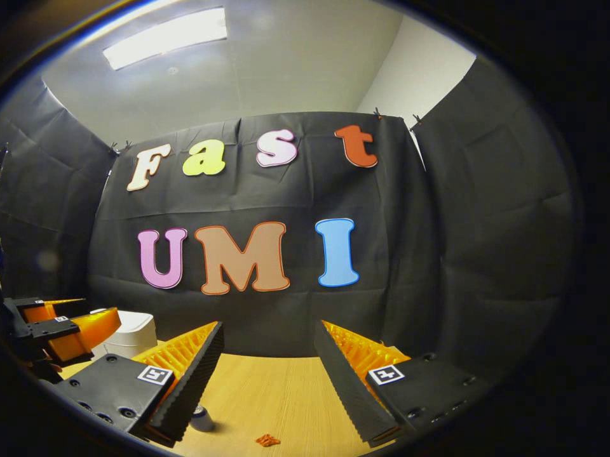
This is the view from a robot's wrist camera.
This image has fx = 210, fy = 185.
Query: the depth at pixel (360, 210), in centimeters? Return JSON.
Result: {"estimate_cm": 81.8}
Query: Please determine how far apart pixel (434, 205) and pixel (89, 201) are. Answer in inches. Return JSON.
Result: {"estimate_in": 79.0}
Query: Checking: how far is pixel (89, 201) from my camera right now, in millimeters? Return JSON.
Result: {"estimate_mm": 828}
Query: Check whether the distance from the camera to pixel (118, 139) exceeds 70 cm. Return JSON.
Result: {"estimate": true}
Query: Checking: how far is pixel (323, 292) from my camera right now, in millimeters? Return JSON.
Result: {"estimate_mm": 735}
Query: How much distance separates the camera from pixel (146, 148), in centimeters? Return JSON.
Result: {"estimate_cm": 100.4}
